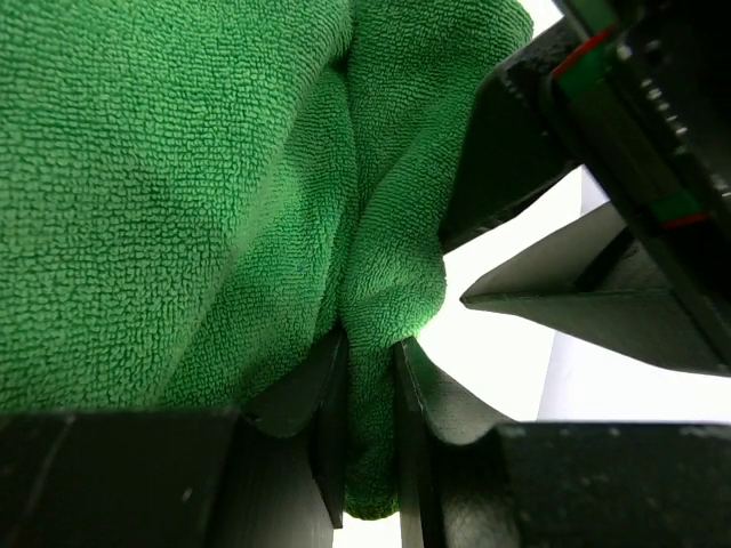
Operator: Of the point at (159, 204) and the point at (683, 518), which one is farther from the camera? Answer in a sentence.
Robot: Looking at the point at (683, 518) and the point at (159, 204), the one further back is the point at (159, 204).
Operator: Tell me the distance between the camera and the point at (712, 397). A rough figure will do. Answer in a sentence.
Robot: The scene depth at the point at (712, 397) is 61 centimeters.
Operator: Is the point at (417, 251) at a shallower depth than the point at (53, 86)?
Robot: no
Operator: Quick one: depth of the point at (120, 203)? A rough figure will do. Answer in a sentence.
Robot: Seen from the camera, the point at (120, 203) lies at a depth of 7 centimeters.
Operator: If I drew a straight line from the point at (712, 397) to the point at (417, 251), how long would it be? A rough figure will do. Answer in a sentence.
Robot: The distance from the point at (712, 397) to the point at (417, 251) is 69 centimeters.
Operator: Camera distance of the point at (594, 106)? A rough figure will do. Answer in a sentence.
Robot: The photo places the point at (594, 106) at a depth of 6 centimeters.
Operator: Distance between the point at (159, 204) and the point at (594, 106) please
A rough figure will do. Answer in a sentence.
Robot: From the point at (159, 204) to the point at (594, 106) it is 7 centimeters.
